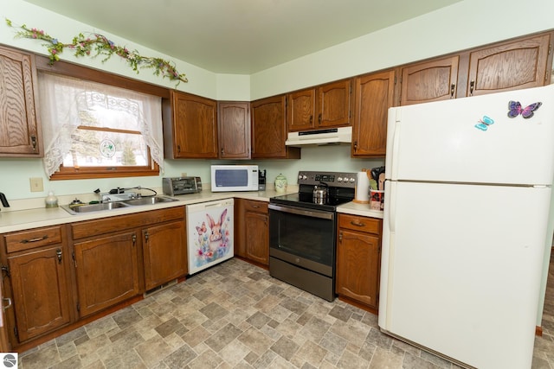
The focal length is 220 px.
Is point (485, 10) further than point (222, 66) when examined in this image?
No

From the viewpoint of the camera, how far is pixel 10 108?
159 cm

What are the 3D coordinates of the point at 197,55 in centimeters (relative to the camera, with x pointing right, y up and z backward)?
(-89, 144, -247)

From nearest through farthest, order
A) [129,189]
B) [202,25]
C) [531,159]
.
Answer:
[531,159], [202,25], [129,189]

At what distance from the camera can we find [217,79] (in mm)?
2963

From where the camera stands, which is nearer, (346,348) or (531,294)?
(531,294)

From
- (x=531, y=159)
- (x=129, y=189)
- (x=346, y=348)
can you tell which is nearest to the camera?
(x=531, y=159)

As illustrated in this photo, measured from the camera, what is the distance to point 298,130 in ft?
8.39

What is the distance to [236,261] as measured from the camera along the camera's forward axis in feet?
9.43

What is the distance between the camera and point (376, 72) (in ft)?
6.61

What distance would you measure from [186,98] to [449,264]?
9.54 ft

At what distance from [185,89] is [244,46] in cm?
88

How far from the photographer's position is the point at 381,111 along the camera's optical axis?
199 cm

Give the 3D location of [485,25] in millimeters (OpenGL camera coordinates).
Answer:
(1457, 1114, -1546)

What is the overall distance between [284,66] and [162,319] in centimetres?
285

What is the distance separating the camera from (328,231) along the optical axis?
199 cm

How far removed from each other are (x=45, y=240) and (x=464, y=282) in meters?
2.71

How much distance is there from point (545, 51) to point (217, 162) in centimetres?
328

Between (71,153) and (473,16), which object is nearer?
(473,16)

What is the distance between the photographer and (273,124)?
278 cm

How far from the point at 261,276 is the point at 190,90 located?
2.36 meters

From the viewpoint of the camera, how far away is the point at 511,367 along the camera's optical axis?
4.03 ft

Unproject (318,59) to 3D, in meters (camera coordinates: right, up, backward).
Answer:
(0.45, 1.34, -2.36)
